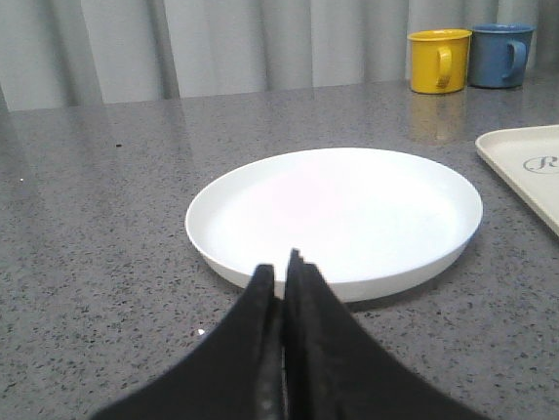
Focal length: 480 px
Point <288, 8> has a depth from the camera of 66.7 centimeters.
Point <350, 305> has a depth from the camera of 25.3 centimeters.
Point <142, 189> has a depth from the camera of 41.2 centimeters.
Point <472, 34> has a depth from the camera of 59.2 centimeters.
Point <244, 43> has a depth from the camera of 67.6 centimeters.
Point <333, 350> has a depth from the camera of 7.8 centimeters.
